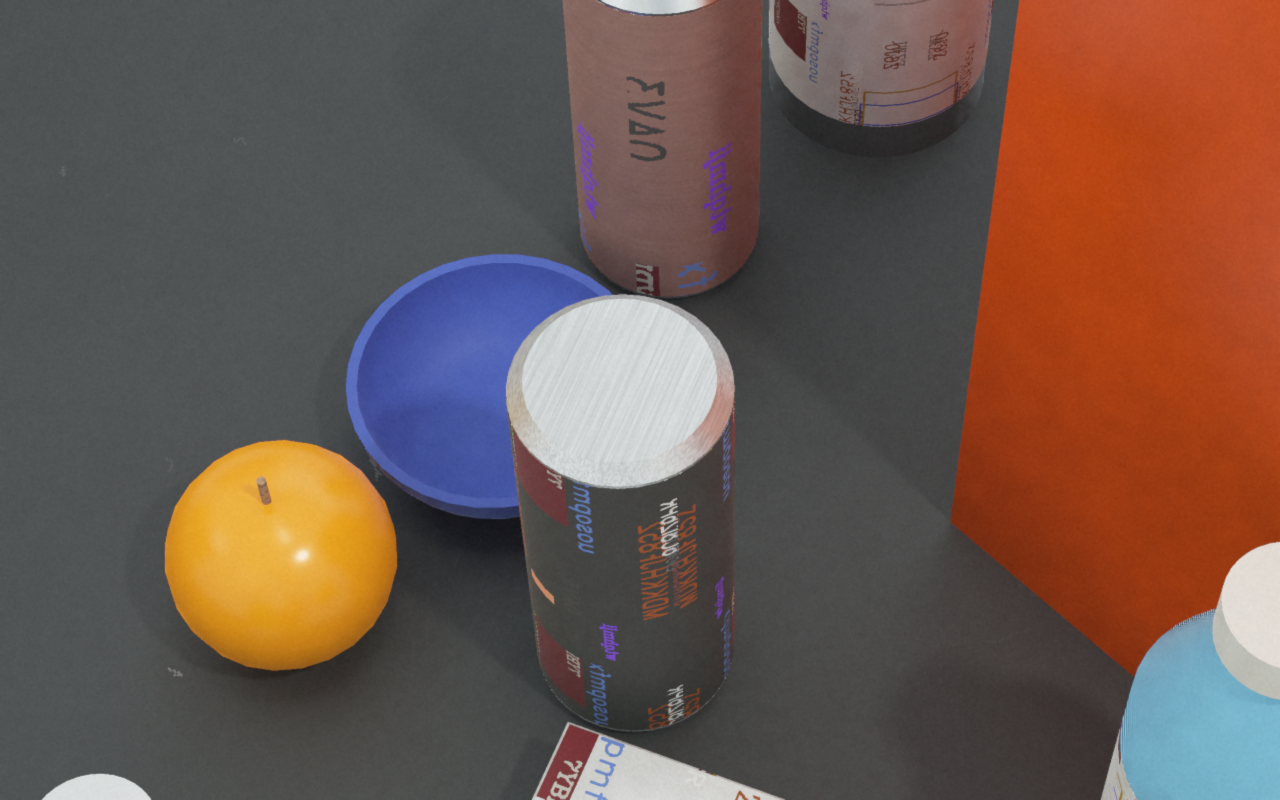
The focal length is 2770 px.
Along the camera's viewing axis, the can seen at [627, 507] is 0.635 metres out.
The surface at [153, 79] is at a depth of 0.864 metres.
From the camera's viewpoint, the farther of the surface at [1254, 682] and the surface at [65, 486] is the surface at [65, 486].
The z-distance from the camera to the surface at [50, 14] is 0.879 metres.
